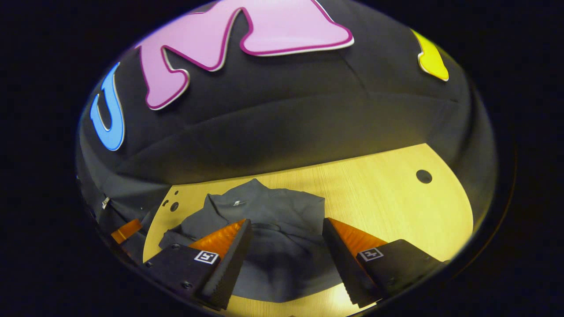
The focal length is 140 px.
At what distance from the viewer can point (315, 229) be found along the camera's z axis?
239mm

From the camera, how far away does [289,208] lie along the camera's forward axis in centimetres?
28.9

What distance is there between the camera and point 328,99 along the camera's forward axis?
0.652 feet

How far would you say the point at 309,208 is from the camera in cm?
27.6

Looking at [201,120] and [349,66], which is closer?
[349,66]

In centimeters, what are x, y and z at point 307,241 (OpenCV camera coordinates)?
(4.5, 16.5, 22.0)

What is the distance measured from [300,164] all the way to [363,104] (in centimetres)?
23.6

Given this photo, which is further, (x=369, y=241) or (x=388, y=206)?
(x=388, y=206)

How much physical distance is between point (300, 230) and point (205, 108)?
0.302 metres

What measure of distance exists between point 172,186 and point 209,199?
359 millimetres

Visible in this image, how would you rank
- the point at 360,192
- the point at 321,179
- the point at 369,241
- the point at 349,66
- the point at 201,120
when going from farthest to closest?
the point at 321,179, the point at 360,192, the point at 201,120, the point at 349,66, the point at 369,241

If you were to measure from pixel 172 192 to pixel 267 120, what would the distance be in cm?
58.7

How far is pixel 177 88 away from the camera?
0.144m

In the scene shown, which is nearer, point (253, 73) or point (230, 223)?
point (253, 73)

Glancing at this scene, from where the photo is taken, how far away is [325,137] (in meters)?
0.282

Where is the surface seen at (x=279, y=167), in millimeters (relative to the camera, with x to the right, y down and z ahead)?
(-9, 15, 385)

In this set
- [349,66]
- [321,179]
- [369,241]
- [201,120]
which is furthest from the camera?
[321,179]

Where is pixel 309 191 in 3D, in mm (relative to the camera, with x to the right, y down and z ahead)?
(63, 80, 326)

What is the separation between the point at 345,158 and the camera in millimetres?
366

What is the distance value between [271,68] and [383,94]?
0.200 m

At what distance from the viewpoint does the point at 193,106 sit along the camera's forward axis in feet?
0.607

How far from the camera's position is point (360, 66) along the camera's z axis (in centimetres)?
14.0

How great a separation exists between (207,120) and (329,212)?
1.026ft
